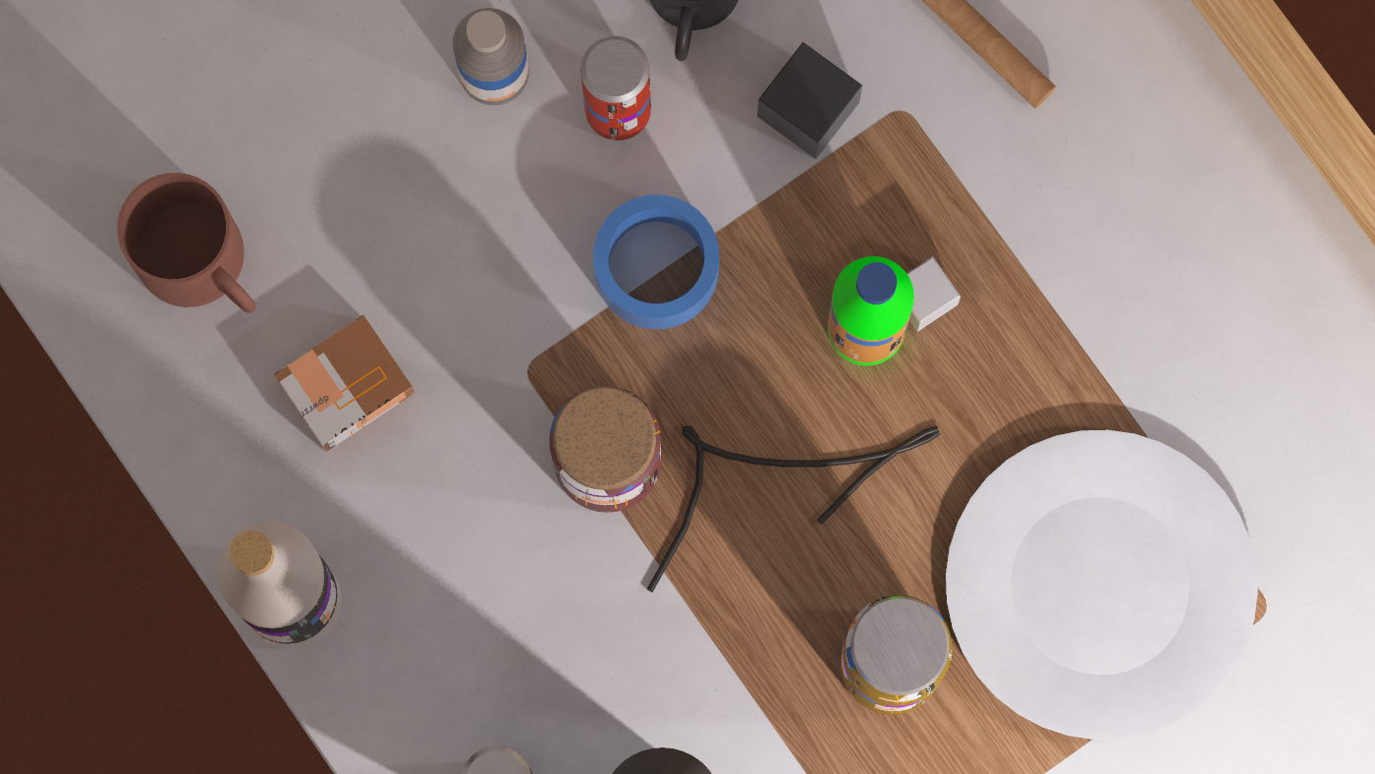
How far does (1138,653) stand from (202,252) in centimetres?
80.5

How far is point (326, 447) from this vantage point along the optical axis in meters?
3.108

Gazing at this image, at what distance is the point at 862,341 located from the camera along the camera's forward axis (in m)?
3.034

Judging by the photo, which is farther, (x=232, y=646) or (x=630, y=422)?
(x=232, y=646)

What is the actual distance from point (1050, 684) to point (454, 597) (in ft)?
1.546

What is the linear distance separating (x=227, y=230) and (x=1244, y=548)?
83.0 centimetres

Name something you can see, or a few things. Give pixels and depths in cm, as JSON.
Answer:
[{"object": "block", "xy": [809, 100], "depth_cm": 311.2}, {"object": "jar", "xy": [606, 448], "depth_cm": 300.5}]

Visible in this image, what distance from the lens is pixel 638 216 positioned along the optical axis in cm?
312.3

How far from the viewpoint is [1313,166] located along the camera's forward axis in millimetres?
3162

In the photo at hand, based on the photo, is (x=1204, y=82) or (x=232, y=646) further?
(x=232, y=646)

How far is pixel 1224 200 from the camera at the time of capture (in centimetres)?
315.8

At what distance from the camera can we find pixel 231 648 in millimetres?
3963

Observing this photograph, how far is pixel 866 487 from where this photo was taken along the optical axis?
311.9cm

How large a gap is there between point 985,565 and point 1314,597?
0.853 feet

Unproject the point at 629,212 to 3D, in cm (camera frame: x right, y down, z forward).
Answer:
(-4.6, -13.7, 310.7)

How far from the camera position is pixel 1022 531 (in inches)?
122.33

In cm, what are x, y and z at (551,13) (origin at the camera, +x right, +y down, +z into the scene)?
(-11.0, -30.1, 318.5)

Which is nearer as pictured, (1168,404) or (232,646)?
(1168,404)
